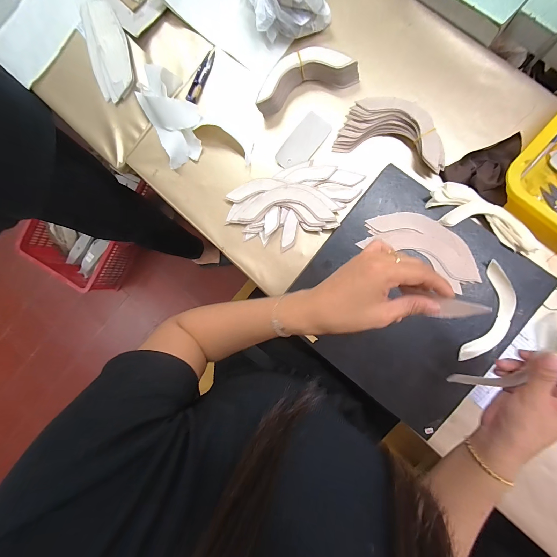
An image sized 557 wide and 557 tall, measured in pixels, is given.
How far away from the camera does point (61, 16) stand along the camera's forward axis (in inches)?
21.03

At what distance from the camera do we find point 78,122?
528 millimetres

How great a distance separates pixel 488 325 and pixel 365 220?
23.6cm

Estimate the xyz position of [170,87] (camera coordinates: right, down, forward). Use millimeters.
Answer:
(-195, -346, 481)

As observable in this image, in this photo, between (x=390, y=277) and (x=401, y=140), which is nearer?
(x=390, y=277)

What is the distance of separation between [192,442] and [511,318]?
444 mm

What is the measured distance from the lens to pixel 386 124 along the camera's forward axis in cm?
41.5

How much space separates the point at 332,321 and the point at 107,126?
57.8 cm

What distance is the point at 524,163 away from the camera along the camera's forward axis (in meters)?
0.36

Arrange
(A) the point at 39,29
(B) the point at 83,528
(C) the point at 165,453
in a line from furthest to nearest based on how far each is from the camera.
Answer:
(A) the point at 39,29
(C) the point at 165,453
(B) the point at 83,528

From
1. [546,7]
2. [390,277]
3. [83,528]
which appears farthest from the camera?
[546,7]

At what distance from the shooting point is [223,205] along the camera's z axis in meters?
0.48

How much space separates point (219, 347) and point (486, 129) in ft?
1.70

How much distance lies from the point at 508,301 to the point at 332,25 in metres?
0.53

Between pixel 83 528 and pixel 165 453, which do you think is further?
pixel 165 453

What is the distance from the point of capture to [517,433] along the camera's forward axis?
274 mm

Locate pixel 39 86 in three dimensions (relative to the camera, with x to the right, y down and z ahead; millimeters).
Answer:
(-489, -393, 549)

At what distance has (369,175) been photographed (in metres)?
0.43

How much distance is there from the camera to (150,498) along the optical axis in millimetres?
149

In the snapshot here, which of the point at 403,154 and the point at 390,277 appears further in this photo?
the point at 403,154

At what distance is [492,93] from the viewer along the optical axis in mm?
410

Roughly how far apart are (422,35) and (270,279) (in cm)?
46.7

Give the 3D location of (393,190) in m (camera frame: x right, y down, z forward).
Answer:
(0.180, -0.137, 0.408)
